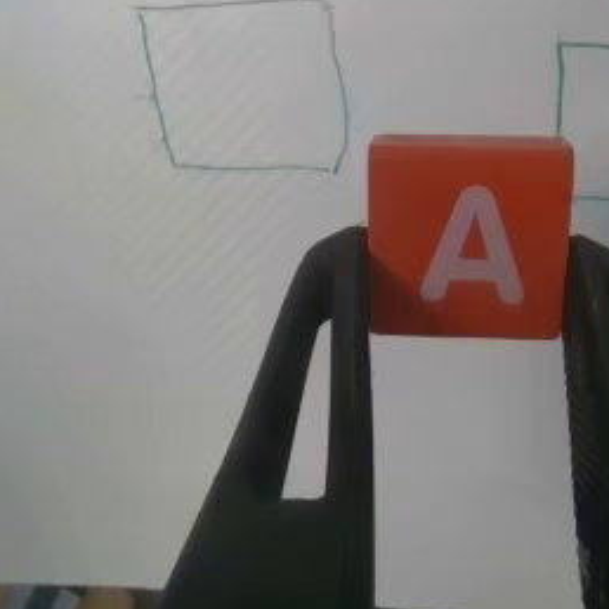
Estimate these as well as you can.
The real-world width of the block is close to 3.0 centimetres.
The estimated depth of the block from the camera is 11.6 centimetres.
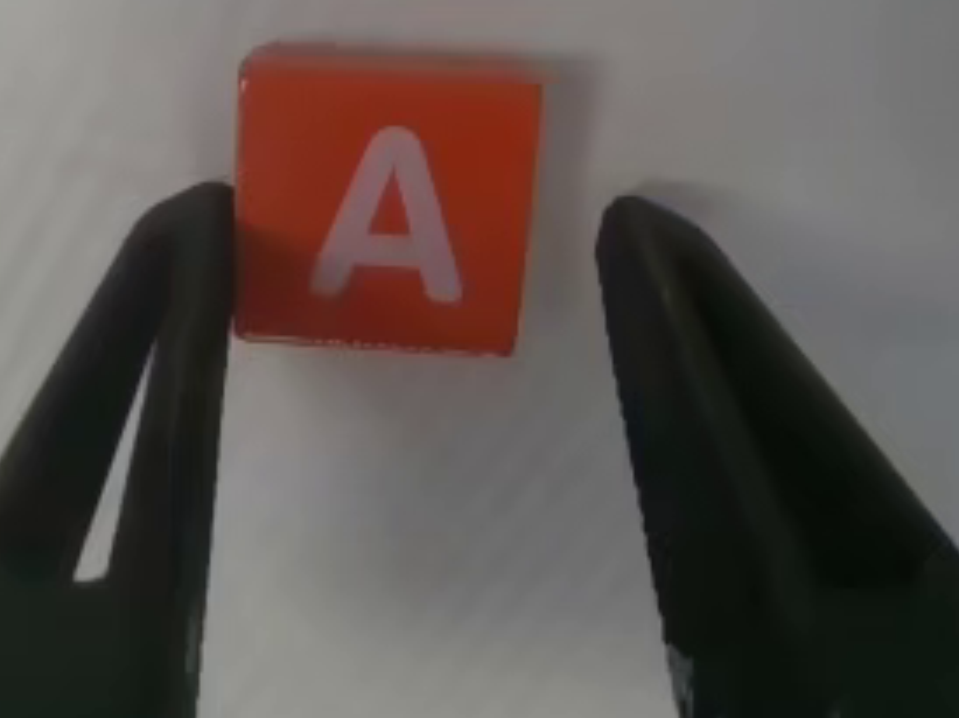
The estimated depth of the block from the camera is 11.4 centimetres.
